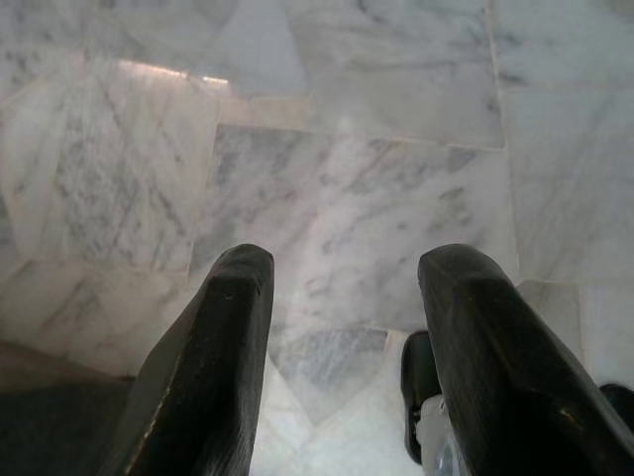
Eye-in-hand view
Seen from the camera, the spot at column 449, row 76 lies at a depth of sixty-eight centimetres.
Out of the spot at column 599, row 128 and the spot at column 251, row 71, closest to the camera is the spot at column 599, row 128.
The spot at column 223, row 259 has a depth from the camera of nine centimetres.
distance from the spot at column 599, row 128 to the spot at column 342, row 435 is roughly sixty-four centimetres
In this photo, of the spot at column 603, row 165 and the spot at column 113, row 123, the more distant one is the spot at column 113, row 123.
